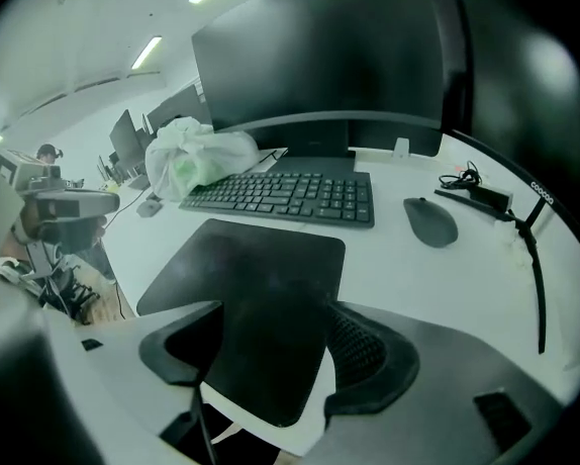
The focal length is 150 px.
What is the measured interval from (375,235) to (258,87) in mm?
377

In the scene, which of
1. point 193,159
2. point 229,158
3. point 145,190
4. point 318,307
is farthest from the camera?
point 145,190

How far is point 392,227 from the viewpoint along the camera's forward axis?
0.203 m

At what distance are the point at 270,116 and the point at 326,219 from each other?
0.901 feet

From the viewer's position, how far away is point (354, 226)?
21.3 centimetres

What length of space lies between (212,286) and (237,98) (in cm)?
40.9

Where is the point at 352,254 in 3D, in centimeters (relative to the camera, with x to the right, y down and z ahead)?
(7.8, 2.7, 18.6)

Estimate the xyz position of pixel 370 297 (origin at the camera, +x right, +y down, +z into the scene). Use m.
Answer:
(0.085, 0.069, 0.147)

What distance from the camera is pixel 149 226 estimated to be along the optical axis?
0.313 m

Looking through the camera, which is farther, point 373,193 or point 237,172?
point 237,172

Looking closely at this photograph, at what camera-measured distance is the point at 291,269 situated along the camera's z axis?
17.9 cm

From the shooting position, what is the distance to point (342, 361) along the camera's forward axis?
0.067 metres

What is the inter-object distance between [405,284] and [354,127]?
41.0 cm

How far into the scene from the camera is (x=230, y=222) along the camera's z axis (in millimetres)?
257

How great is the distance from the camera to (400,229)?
0.199 m

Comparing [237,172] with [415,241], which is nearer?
[415,241]

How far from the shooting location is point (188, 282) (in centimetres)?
18.1

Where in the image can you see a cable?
(530,244)
